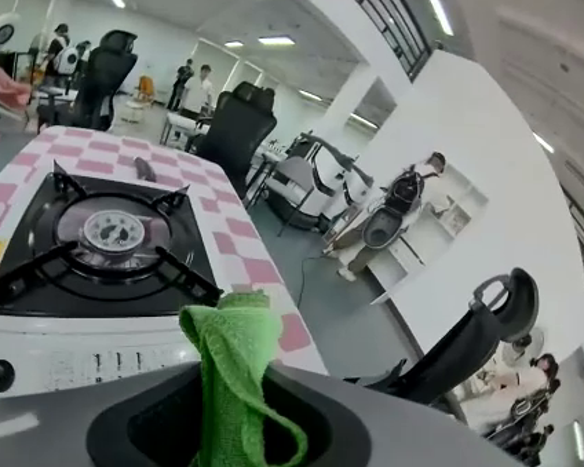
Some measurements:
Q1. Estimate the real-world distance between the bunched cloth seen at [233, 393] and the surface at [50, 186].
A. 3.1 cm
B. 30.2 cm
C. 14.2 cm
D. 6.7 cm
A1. B

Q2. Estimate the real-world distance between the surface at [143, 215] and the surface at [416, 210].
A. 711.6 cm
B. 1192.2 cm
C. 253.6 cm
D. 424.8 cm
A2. C

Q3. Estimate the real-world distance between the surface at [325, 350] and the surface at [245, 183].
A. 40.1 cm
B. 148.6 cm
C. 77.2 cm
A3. B

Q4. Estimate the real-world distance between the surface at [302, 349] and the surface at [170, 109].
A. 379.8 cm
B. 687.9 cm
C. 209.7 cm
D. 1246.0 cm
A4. B

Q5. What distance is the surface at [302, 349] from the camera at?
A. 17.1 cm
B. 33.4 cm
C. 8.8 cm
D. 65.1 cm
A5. B

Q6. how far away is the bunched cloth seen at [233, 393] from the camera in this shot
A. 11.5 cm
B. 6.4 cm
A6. B

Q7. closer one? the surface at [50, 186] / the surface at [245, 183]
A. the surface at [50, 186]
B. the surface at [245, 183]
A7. A

